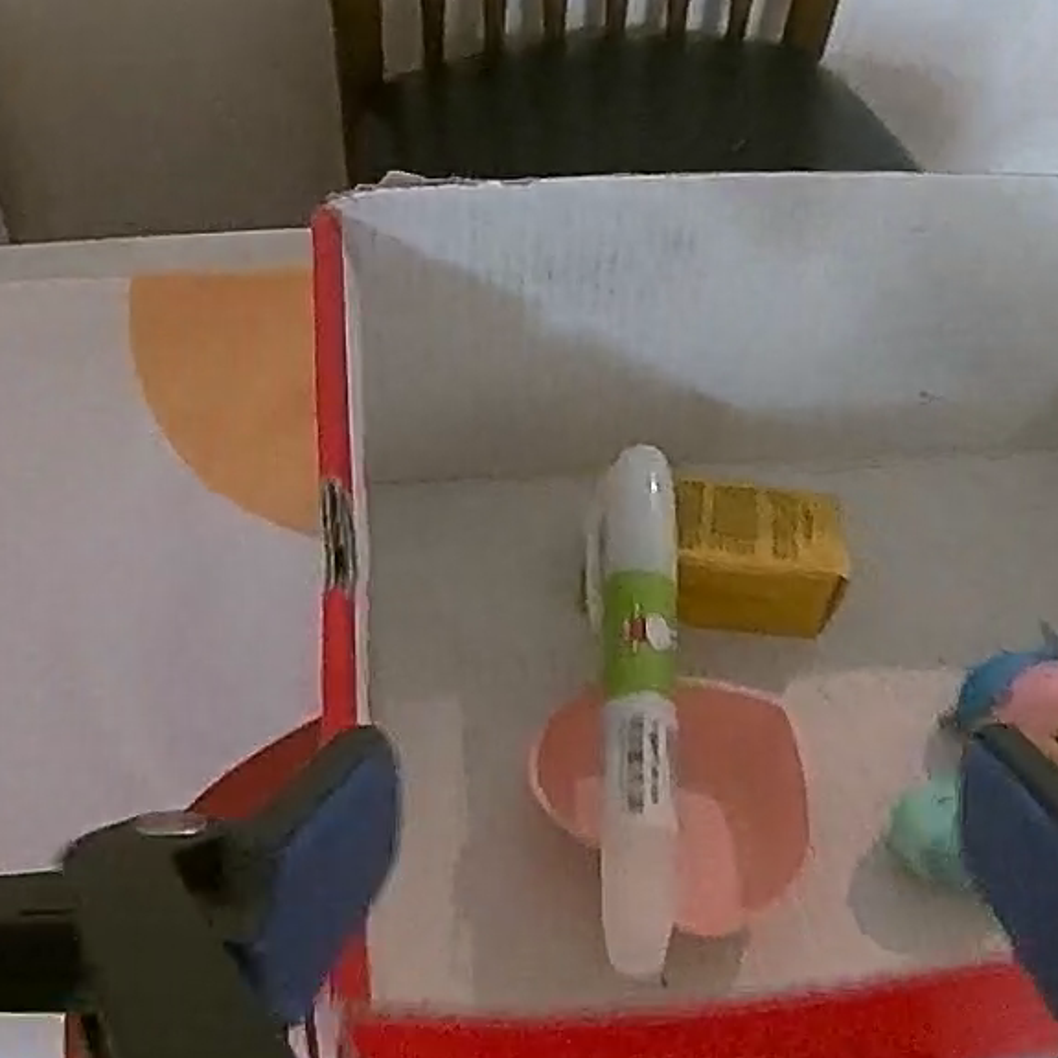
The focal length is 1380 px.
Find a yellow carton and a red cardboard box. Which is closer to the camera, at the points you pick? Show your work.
Yellow carton: pixel (760, 556), depth ≈ 37.1 cm
Red cardboard box: pixel (696, 1038), depth ≈ 22.1 cm
Compare the depths: 22.1 < 37.1
Closer to the camera: red cardboard box
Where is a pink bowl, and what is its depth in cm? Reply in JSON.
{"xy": [749, 819], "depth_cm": 34.2}
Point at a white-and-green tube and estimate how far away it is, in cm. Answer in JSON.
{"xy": [635, 670], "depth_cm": 32.7}
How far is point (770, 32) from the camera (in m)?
1.16
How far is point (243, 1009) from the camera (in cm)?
7.4
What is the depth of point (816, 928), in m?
0.33
